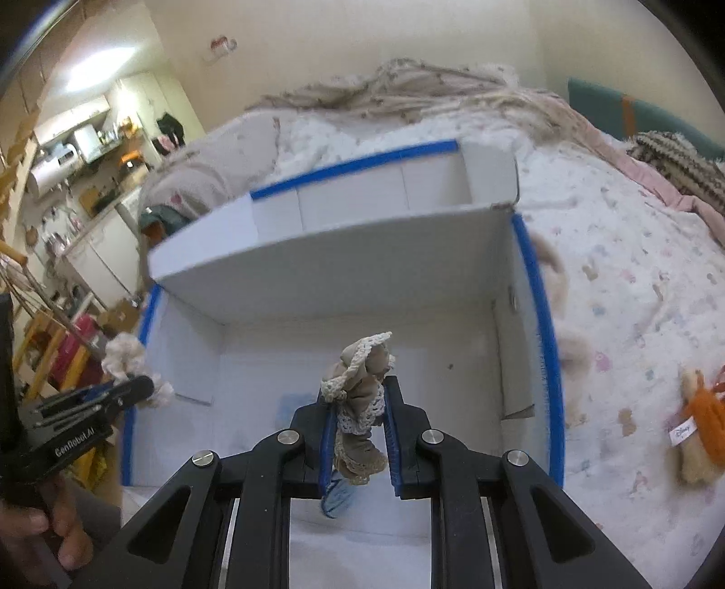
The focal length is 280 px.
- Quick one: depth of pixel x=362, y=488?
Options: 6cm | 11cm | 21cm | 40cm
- 21cm
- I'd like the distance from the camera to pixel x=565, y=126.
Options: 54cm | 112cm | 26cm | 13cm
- 54cm
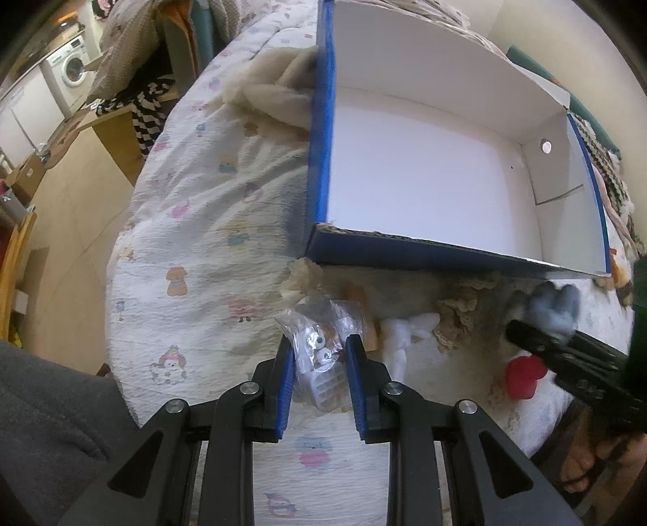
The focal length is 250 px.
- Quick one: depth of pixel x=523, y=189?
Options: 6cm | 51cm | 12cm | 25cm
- 25cm
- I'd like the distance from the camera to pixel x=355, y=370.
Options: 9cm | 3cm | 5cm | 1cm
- 9cm
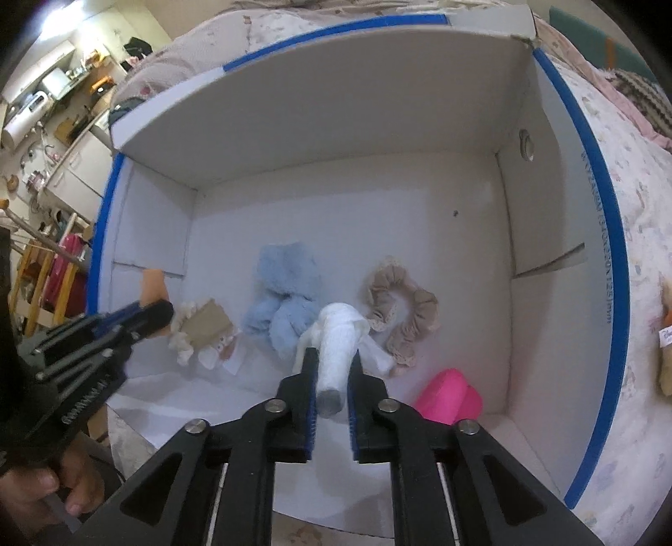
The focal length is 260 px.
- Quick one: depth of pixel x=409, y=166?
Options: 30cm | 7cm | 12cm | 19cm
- 19cm
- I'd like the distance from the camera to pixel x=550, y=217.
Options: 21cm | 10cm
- 10cm
